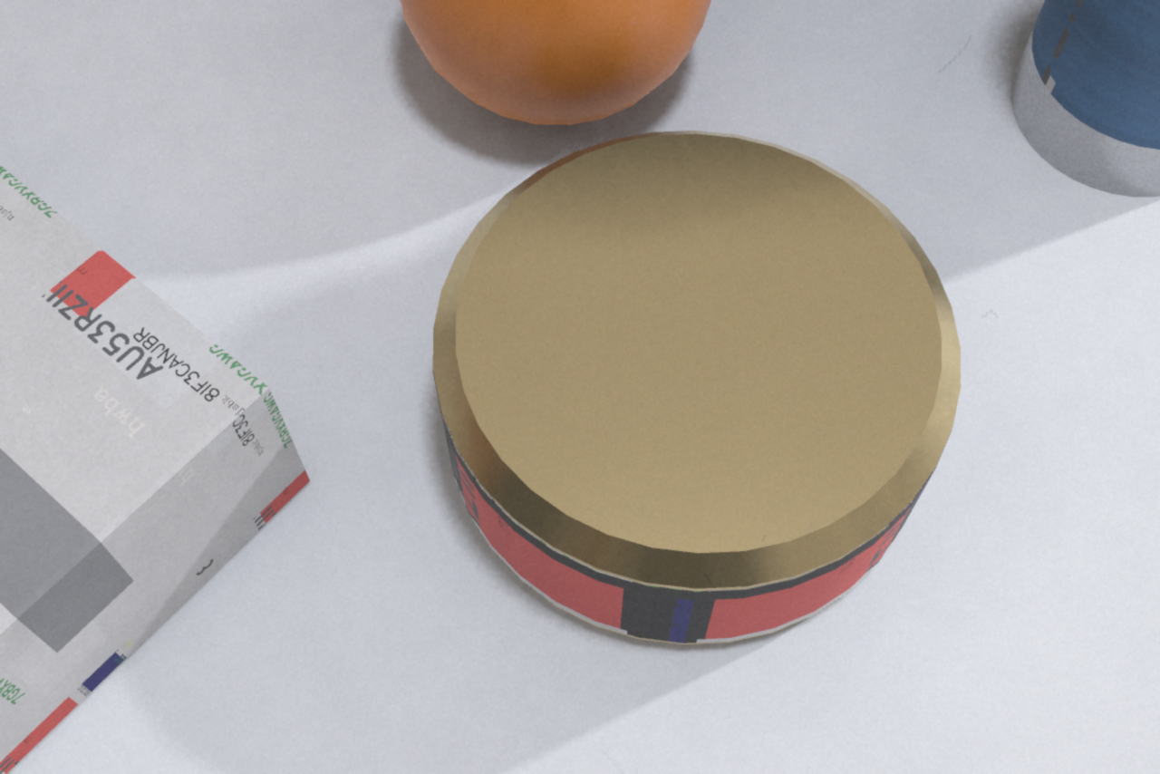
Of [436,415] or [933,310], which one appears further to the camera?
[436,415]

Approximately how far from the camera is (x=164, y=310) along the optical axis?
0.209 meters

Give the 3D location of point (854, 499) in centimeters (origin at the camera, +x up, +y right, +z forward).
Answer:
(-1.7, 4.1, 19.5)

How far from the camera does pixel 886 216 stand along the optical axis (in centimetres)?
22.0

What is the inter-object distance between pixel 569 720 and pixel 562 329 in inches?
2.50

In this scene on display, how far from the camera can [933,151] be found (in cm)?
26.9

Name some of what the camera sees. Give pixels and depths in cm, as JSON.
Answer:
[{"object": "can", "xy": [692, 383], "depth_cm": 20.4}]

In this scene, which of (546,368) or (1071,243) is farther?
(1071,243)

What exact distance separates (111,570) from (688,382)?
9.2 centimetres

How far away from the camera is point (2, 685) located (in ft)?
0.633

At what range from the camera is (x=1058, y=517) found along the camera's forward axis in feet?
0.758

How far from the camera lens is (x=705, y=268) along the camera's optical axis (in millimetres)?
214

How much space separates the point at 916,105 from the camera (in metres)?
0.275

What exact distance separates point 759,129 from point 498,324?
9.2cm

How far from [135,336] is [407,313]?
58 millimetres

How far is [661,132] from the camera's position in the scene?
23.1 cm

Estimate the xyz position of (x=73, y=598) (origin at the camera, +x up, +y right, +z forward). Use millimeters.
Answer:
(-31, -75, 194)

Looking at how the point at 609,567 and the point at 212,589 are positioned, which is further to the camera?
the point at 212,589
